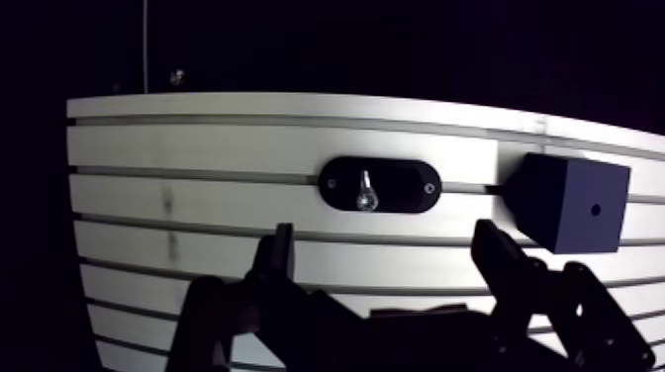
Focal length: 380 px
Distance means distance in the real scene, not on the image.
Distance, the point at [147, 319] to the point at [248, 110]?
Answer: about 9.6 in
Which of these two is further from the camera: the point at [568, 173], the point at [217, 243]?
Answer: the point at [217, 243]
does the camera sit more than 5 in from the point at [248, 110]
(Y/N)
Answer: Y
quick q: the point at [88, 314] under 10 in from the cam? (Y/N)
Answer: N
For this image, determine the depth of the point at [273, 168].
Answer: about 12.7 in
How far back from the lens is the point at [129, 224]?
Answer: about 13.6 in
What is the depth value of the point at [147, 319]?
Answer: about 14.2 in
